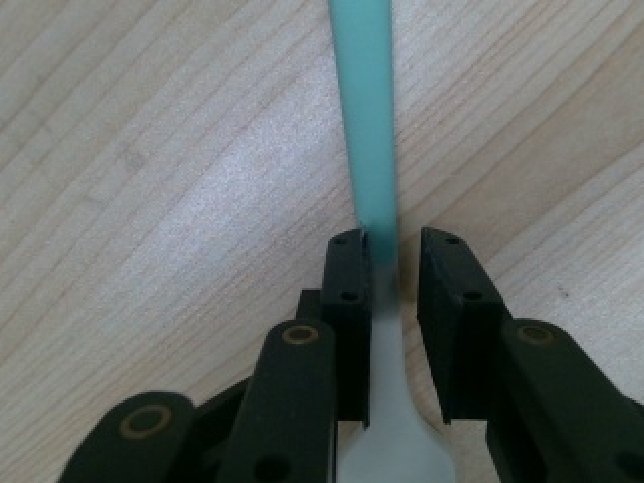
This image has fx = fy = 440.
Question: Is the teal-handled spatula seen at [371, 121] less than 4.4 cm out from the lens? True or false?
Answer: False.

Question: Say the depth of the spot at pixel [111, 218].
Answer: 11.9 cm, roughly.

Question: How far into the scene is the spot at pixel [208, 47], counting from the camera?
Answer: The camera is 11.0 cm from the spot at pixel [208, 47].

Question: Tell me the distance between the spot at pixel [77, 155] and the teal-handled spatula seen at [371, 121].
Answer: Around 7.7 cm, point to point.

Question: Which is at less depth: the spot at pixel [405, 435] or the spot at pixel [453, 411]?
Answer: The nearer one is the spot at pixel [453, 411].

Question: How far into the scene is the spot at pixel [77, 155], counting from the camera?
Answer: Approximately 11.8 cm.

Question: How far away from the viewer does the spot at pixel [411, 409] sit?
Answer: About 10.2 cm.

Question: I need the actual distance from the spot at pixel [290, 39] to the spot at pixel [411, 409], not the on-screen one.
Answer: It comes to 9.4 cm.

